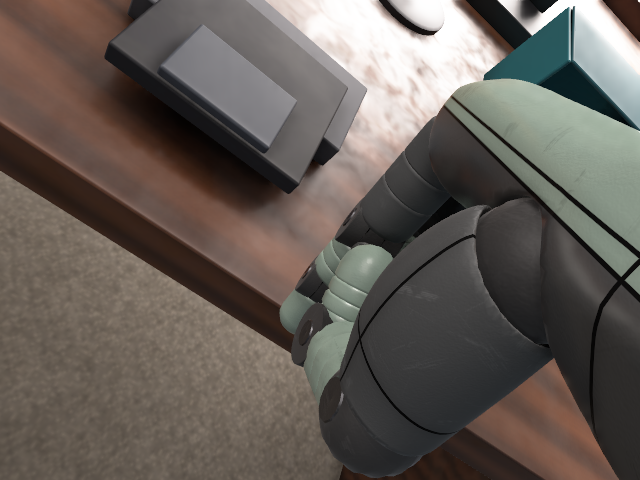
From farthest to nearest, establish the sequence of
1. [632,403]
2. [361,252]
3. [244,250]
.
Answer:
[244,250]
[361,252]
[632,403]

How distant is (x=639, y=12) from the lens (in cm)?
113.6

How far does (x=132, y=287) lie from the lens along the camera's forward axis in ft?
3.426

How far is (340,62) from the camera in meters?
0.470

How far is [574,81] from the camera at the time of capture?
0.601 m

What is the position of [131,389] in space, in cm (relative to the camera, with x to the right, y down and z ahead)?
(-37.0, 29.4, 96.4)

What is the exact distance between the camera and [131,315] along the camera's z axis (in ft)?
3.347

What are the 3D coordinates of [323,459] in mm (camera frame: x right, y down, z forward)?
(8, 506, 1131)

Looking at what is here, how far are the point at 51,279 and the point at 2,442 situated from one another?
0.297 m

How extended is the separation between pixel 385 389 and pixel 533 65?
526mm

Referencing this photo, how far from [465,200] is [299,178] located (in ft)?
0.672

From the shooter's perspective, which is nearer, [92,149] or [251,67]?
[92,149]

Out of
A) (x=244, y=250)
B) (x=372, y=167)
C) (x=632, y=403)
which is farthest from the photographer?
(x=372, y=167)

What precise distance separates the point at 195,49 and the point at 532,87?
23.9 centimetres

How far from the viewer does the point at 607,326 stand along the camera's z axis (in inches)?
2.65

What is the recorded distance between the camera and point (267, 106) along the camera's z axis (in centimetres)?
32.3

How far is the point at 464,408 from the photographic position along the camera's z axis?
0.099 meters

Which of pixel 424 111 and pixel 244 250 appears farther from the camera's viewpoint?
pixel 424 111

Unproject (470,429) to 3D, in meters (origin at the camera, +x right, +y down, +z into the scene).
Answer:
(0.115, 0.145, 0.375)

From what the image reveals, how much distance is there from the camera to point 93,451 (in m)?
0.888

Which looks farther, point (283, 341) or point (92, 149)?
point (283, 341)

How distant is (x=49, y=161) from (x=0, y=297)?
2.530 feet

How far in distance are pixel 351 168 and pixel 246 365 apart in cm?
80.4
